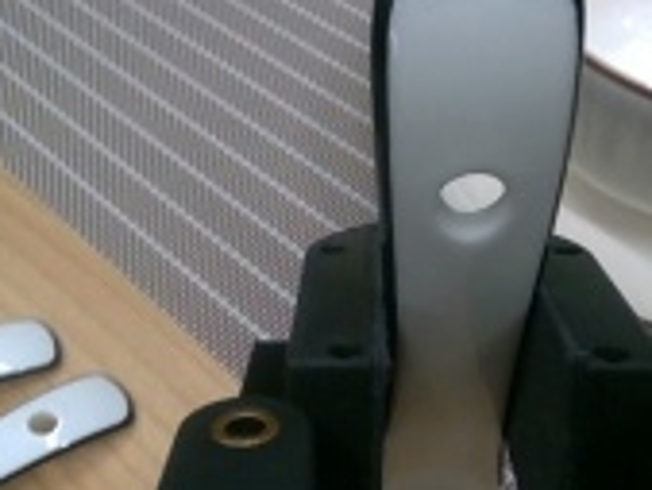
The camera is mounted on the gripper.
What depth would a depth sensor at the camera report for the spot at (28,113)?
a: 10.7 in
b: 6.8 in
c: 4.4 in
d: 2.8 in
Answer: a
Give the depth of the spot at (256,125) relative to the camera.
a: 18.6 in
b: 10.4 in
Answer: b
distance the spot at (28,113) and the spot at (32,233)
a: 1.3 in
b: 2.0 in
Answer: b
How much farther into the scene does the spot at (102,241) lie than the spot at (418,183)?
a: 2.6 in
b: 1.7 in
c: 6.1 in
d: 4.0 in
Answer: c
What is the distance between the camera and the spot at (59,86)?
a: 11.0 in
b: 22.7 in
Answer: a
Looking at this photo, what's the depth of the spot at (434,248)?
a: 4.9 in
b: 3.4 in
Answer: b
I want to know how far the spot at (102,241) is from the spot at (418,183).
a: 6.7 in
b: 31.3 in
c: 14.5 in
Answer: a
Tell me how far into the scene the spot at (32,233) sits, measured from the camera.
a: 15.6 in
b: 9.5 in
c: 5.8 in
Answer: b
